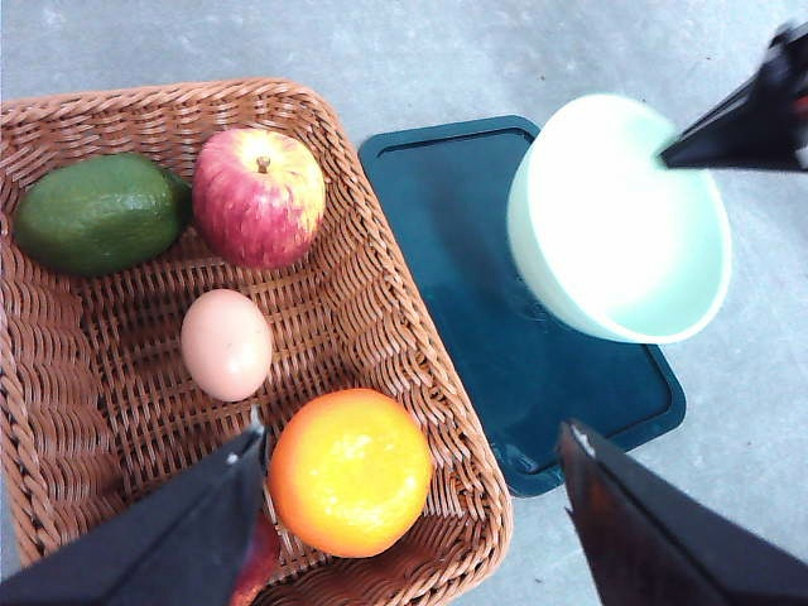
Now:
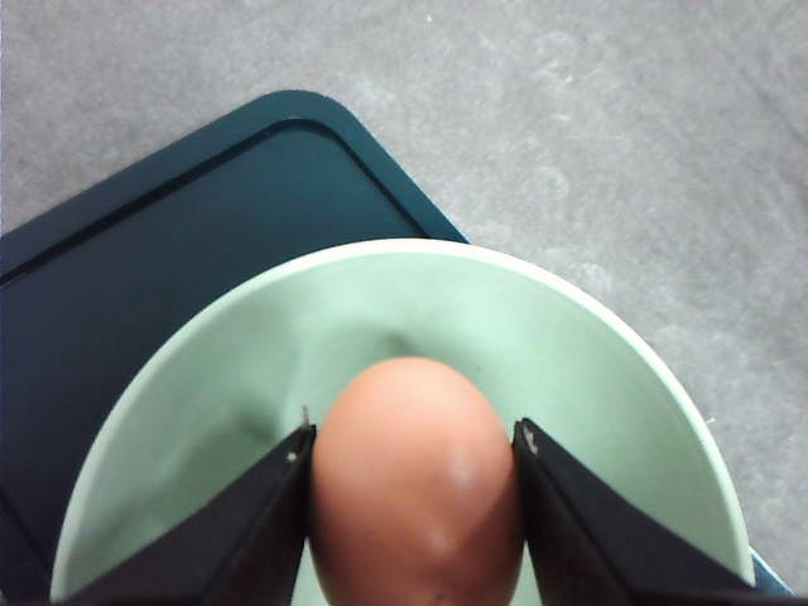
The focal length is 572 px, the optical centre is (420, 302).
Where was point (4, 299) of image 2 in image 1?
[401, 154]
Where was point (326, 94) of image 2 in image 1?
[531, 124]
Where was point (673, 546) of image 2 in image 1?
on the gripper
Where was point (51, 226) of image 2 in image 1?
[423, 134]
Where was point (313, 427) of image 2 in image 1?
on the gripper
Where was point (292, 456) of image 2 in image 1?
on the gripper
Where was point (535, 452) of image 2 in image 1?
on the gripper
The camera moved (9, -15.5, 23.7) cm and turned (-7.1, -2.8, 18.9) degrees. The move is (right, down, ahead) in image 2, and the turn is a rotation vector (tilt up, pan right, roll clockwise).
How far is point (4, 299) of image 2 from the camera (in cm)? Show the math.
Same point in image 1: (401, 154)
Lens distortion: small
With the camera's turn undone = (401, 154) rotated by (7.1, 2.8, -18.9) degrees = (368, 88)
Parallax in x = 368 - 4 = 364 px
Pixels from centre = 368 - 420 = -52 px
Depth = (focal length * move right - pixels from centre * move ahead) / parallax = (572 * 9 - (-52) * 23.7) / 364 = (5148 - (-1232.4)) / 364 = 6380.4 / 364 = 17.5 cm
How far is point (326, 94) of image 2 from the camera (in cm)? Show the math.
Same point in image 1: (531, 124)
Lens distortion: small
With the camera's turn undone = (531, 124) rotated by (7.1, 2.8, -18.9) degrees = (486, 9)
Parallax in x = 486 - 326 = 160 px
Pixels from centre = 486 - 420 = 66 px
Depth = (focal length * move right - pixels from centre * move ahead) / parallax = (572 * 9 - 66 * 23.7) / 160 = (5148 - 1564.2) / 160 = 3583.8 / 160 = 22.4 cm
